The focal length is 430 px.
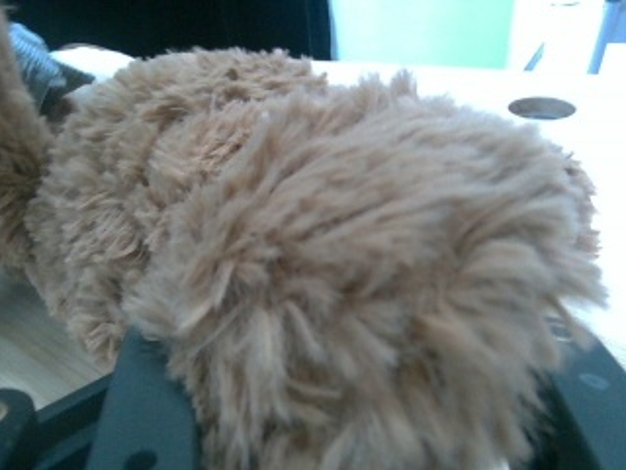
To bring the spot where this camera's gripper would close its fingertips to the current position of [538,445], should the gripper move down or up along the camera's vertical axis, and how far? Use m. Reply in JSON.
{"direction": "down", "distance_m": 0.025}

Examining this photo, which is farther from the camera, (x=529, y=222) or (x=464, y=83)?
(x=464, y=83)

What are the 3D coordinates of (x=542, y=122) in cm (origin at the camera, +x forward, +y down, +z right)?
(33.8, -8.8, 18.0)

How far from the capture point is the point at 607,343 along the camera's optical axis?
0.588 ft

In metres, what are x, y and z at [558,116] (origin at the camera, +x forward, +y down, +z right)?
(0.343, -0.094, 0.195)

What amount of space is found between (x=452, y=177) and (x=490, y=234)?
11mm

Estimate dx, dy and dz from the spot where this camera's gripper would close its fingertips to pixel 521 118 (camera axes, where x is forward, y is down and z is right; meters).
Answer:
(0.236, -0.101, 0.164)

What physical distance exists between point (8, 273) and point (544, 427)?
30.2 centimetres

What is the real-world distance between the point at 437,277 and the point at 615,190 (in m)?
0.26

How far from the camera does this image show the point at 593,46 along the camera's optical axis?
1575 millimetres

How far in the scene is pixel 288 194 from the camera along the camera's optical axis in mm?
71

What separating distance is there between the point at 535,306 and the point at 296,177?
0.139 ft

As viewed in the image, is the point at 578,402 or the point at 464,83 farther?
the point at 464,83

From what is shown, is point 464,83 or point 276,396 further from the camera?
point 464,83

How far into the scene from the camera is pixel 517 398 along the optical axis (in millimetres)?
61

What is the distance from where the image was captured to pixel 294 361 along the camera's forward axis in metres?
0.06

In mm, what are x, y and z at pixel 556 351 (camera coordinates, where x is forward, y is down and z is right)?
(67, 18, 38)

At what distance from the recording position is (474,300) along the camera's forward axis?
0.06 meters

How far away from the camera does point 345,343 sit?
6.1 centimetres

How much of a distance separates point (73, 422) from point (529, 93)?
425 mm

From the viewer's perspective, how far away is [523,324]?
0.06 meters

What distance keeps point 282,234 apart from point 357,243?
0.01 meters

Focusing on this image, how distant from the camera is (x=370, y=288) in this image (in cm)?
6.3

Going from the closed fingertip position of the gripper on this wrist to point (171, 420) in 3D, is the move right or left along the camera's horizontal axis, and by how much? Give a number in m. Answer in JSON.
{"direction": "left", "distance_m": 0.024}

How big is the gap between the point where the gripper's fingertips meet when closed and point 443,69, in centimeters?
41.8
